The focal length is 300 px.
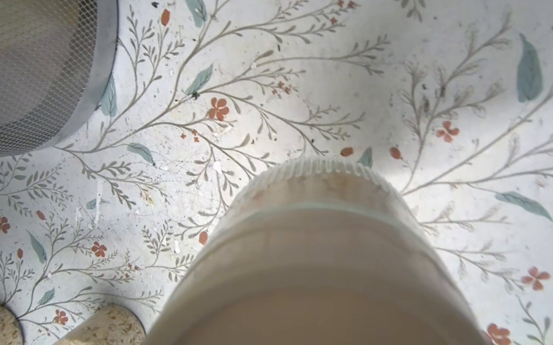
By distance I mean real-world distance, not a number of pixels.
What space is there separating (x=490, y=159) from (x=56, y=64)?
0.905ft

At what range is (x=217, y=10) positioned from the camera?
0.203m

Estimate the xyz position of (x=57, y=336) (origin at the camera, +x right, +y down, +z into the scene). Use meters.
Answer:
(-0.205, 0.147, 0.322)

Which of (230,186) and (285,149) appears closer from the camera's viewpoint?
(285,149)

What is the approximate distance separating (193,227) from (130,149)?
0.245ft

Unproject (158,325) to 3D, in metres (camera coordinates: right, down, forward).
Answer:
(-0.026, 0.033, 0.074)

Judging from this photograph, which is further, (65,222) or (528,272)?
(65,222)

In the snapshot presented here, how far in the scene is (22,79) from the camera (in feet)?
0.649

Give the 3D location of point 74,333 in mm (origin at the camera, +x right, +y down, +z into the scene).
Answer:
(-154, 117, 260)

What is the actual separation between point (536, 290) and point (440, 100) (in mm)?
129

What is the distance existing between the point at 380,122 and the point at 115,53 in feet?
0.648

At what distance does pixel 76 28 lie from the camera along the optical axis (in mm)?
208

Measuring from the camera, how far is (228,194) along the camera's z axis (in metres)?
0.228

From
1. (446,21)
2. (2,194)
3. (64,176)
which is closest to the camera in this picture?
(446,21)

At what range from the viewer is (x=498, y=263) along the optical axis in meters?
0.171

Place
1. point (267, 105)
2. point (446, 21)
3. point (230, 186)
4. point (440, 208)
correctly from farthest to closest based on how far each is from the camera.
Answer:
point (230, 186)
point (267, 105)
point (440, 208)
point (446, 21)

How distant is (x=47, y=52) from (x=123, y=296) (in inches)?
7.39

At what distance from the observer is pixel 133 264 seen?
0.272 m

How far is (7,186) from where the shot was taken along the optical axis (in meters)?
0.302

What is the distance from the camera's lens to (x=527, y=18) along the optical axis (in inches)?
5.58

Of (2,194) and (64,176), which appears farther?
(2,194)

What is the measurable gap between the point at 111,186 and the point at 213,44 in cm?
13.9

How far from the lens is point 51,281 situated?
30.8cm
